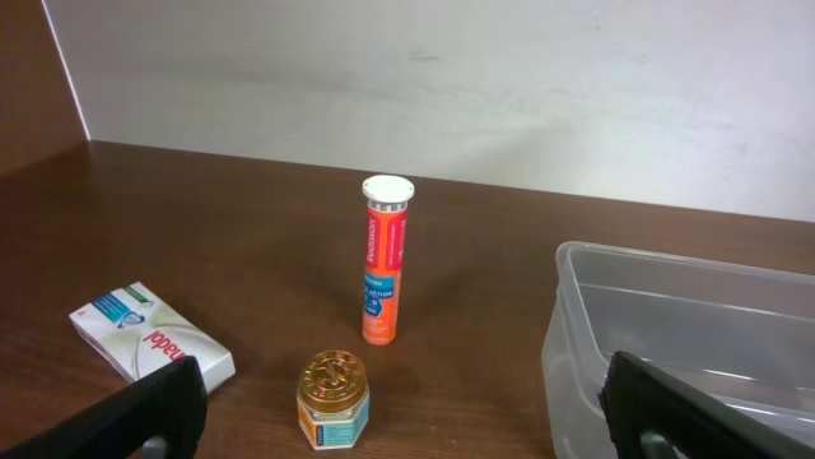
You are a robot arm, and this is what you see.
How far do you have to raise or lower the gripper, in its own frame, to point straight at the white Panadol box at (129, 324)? 4.6 inches down
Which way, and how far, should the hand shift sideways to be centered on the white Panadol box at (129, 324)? 7.9 inches to the left
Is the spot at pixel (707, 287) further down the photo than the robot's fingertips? no
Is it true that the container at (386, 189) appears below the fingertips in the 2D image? no
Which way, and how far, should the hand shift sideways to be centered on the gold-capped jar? 1.7 inches to the left
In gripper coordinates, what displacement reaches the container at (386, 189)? 0.6 inches to the left, 1.0 inches down, 7.5 inches forward
